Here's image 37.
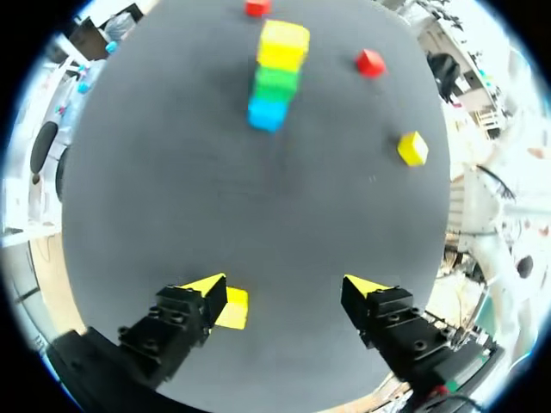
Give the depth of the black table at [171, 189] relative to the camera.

It's roughly 15.7 cm from the lens.

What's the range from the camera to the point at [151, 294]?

Looks like 15.4 cm.

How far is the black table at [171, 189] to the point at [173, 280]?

Estimated: 9.7 cm.

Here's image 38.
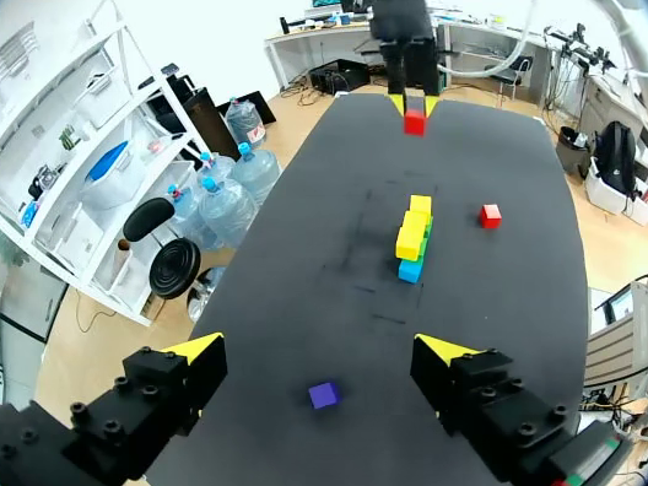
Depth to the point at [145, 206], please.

Its depth is about 95.7 cm.

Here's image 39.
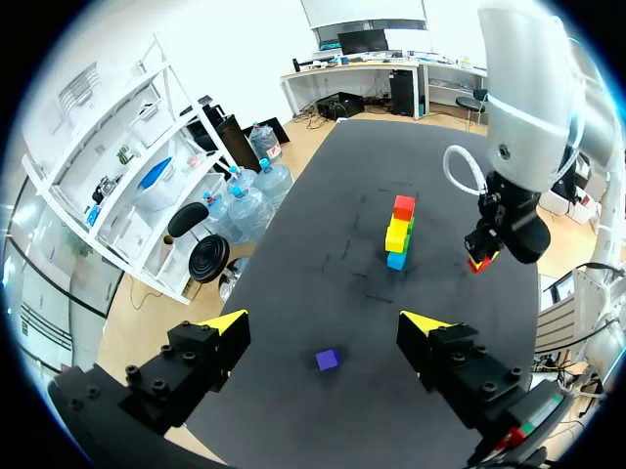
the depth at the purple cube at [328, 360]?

I'd say 29.0 cm.

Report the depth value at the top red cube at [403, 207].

That's 30.8 cm.

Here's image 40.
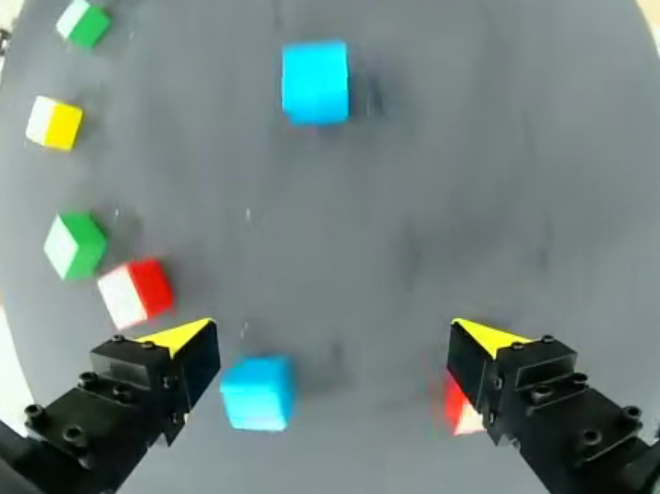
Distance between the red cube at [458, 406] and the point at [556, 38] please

About 23.8 cm.

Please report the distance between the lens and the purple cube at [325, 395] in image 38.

29.0 cm from the camera.

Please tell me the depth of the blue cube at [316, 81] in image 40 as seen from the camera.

Maybe 12.7 cm.

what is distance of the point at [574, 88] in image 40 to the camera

Looks like 14.3 cm.

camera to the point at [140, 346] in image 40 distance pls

Around 7.4 cm.

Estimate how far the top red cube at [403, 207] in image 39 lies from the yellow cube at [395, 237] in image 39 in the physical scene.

My estimate is 5.0 cm.

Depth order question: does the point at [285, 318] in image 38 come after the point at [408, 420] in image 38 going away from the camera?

yes

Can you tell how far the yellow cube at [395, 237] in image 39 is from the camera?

Roughly 31.5 cm.

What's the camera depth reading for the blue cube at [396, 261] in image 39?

Roughly 35.6 cm from the viewpoint.

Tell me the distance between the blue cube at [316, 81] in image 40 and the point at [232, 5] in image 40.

Approximately 9.9 cm.

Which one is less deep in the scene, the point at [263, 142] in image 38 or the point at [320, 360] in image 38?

The point at [320, 360] in image 38 is closer to the camera.

